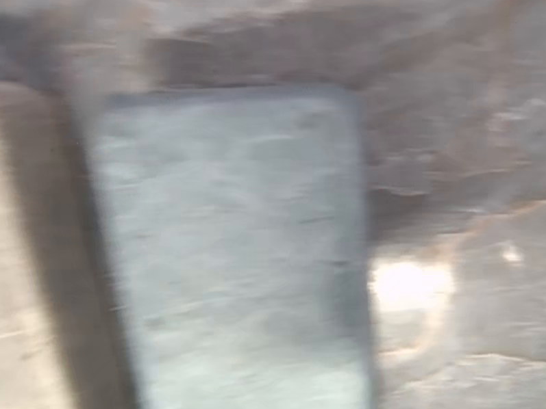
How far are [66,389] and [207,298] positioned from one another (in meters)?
0.050

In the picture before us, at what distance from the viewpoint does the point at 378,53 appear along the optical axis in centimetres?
13.5

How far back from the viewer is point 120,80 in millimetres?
154

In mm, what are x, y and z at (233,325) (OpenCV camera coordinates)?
(-10, 31, 130)

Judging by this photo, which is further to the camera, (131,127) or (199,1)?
(199,1)

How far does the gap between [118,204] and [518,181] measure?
0.118 meters

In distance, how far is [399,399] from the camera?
163mm

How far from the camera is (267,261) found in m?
0.123

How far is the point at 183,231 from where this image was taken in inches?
4.96

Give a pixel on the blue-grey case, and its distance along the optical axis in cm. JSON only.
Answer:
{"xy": [240, 271], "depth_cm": 12.5}

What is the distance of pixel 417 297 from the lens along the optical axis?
15.2cm

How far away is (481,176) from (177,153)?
0.091 metres

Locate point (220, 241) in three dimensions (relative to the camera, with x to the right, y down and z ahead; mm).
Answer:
(-12, 9, 124)

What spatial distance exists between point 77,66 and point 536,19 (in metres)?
0.139

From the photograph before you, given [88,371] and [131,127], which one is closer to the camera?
[131,127]

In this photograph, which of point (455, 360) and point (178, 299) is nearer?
point (178, 299)

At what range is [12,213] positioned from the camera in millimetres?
133

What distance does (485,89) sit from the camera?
0.132 m
